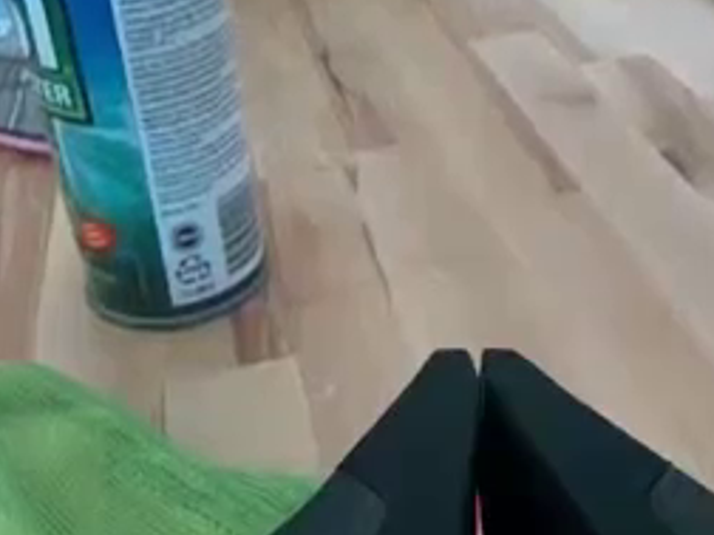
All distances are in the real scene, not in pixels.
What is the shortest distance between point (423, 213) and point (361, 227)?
0.026 m

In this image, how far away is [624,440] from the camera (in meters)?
0.080

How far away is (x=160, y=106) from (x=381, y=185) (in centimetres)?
13.5

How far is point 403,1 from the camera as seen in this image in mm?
575

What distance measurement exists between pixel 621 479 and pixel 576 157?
34.6cm

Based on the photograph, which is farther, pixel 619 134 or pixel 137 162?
pixel 619 134

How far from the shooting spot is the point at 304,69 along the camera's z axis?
49.6 centimetres

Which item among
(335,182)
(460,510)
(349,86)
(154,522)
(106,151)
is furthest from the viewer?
(349,86)

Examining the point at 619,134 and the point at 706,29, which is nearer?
the point at 619,134

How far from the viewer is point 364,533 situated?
6.4cm

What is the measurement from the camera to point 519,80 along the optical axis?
46.9cm

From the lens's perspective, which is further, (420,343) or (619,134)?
(619,134)

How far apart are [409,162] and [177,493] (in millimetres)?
211

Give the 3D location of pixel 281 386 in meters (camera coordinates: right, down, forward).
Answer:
(-0.024, 0.038, 0.296)

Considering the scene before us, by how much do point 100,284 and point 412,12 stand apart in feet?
1.030

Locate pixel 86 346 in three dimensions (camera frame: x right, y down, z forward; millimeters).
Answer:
(-92, 27, 319)

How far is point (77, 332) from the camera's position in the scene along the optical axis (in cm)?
32.5

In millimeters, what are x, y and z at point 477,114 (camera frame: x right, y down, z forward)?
(58, -74, 440)

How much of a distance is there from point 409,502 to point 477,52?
0.457m

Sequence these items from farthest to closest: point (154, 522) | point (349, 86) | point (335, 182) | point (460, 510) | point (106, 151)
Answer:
1. point (349, 86)
2. point (335, 182)
3. point (106, 151)
4. point (154, 522)
5. point (460, 510)

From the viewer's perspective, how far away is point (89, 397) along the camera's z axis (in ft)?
0.860

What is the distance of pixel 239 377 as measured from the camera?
0.984ft

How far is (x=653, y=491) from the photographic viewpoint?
0.070 metres
